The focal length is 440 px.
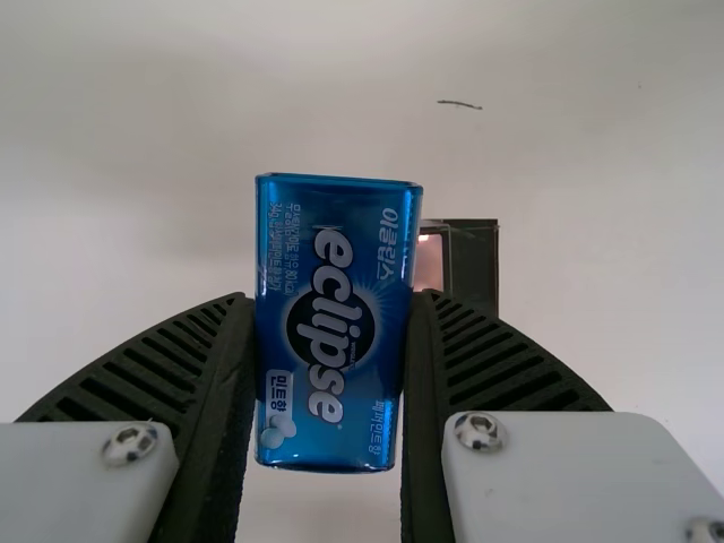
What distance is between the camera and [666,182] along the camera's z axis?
234 mm

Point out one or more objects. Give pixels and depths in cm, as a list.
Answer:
- white-lettered blue box [330, 328]: 11.0 cm

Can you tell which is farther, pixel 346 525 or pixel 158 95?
pixel 346 525

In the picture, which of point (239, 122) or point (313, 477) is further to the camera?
point (313, 477)

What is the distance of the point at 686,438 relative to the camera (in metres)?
0.25

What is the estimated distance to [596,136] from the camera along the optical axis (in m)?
0.23

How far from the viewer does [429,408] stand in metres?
0.08

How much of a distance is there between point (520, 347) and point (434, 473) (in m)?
0.04

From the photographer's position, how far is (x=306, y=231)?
10.5 centimetres

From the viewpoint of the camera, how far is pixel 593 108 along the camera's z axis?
8.84 inches

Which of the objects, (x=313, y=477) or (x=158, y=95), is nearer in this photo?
(x=158, y=95)

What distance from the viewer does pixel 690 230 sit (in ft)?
0.78

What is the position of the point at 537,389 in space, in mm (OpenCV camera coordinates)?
(34, 24, 84)

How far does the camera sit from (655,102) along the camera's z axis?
0.23 meters

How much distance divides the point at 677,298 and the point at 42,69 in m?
0.33

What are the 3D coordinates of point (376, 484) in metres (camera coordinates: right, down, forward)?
(0.007, 0.114, 0.226)

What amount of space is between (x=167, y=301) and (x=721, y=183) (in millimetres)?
295

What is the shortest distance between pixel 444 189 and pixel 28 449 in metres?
0.19
